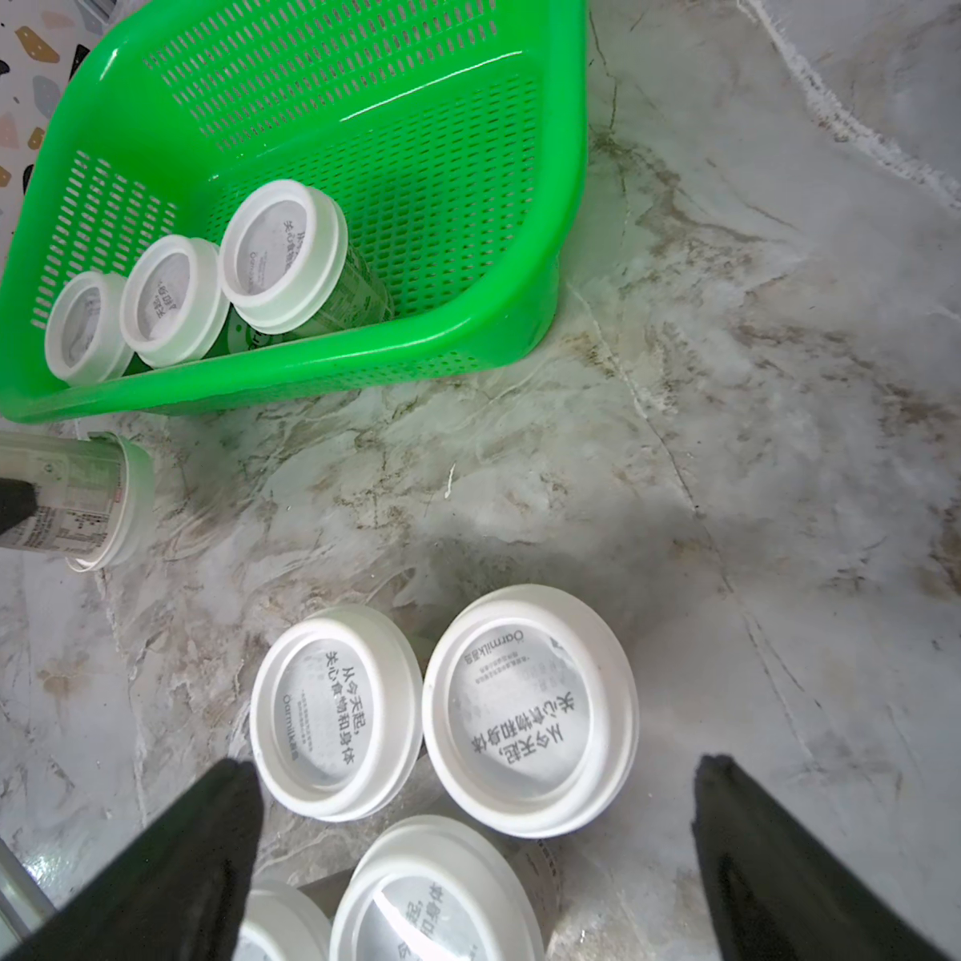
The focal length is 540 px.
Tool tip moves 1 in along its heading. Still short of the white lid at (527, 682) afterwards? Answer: yes
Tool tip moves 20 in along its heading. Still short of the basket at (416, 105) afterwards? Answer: no
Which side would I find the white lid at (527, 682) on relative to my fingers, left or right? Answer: I'm going with right.
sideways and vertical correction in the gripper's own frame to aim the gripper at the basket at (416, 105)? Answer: The sideways and vertical offset from the gripper's axis to the basket at (416, 105) is 1.7 in left and 5.3 in up.
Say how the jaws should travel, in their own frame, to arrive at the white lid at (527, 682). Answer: The TCP reaches the white lid at (527, 682) after a tool-frame translation of 0.6 in right, 1.9 in down and 2.7 in forward.
